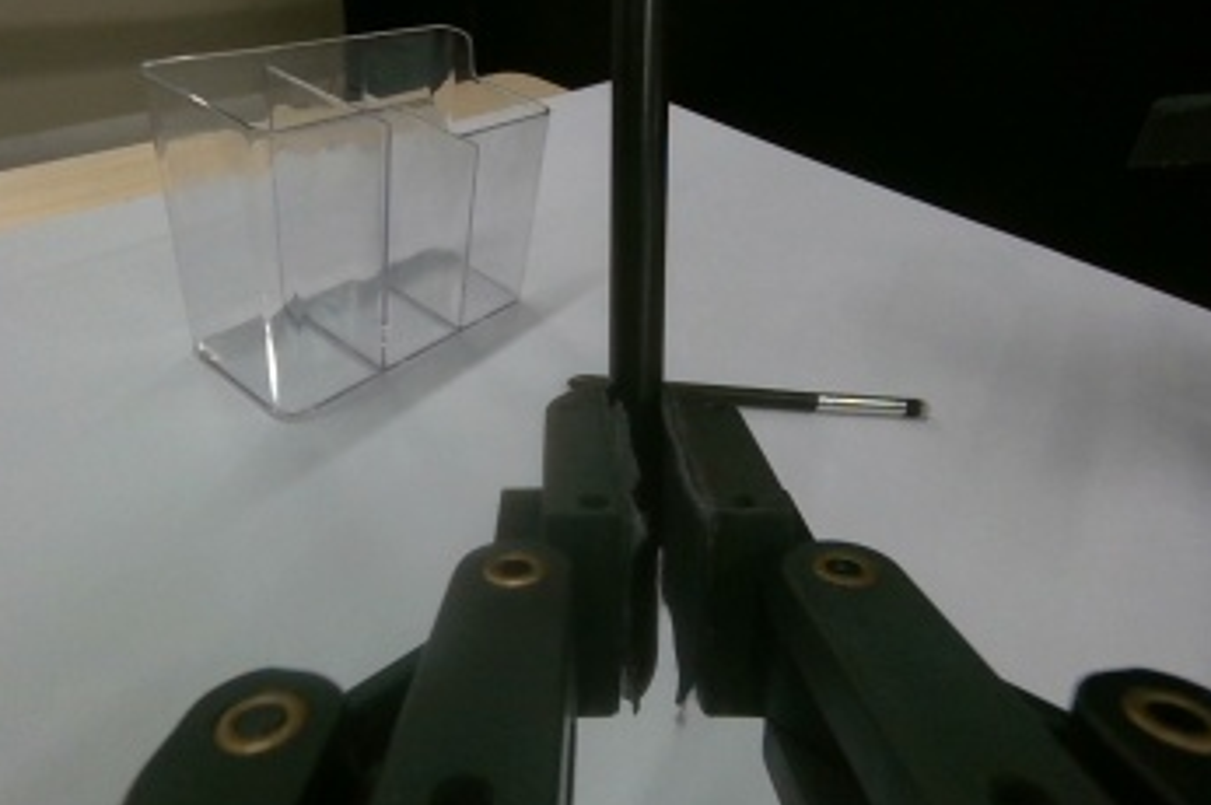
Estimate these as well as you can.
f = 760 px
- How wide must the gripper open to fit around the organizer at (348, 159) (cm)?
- 12.8 cm
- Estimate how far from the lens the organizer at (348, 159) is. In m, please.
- 0.217 m
